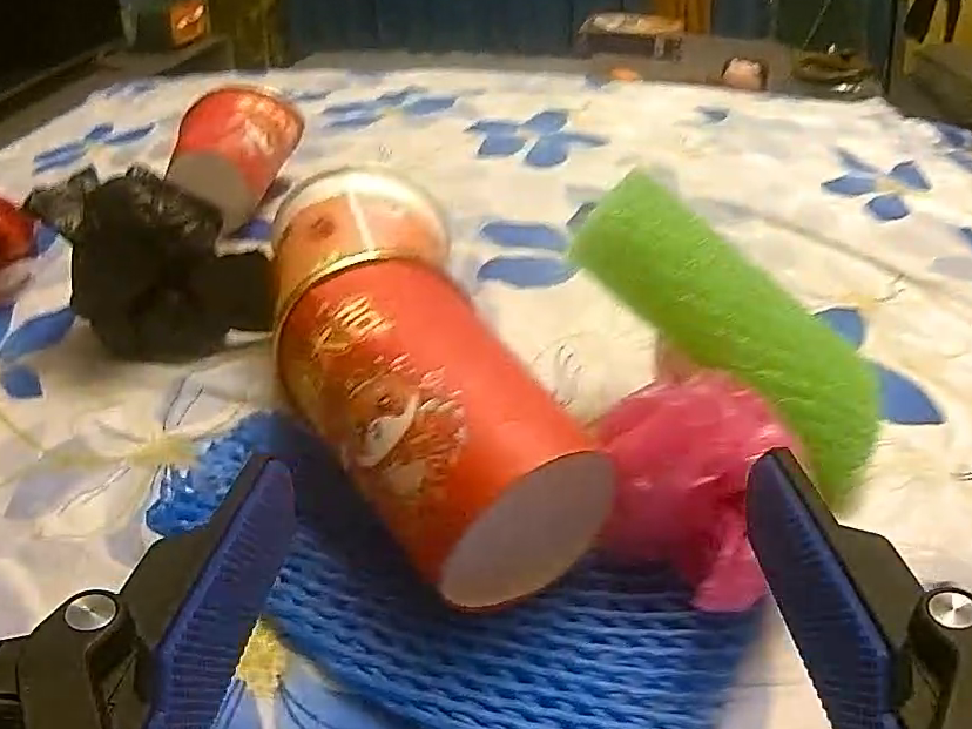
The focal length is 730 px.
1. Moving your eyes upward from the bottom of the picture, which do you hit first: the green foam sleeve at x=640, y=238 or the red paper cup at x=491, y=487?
The red paper cup.
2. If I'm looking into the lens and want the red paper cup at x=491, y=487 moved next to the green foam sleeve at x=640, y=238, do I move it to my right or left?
Left.
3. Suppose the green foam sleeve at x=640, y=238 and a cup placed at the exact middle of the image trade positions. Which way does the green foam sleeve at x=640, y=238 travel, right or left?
Left.
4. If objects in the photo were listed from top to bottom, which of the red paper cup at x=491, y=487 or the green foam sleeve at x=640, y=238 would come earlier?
The green foam sleeve.
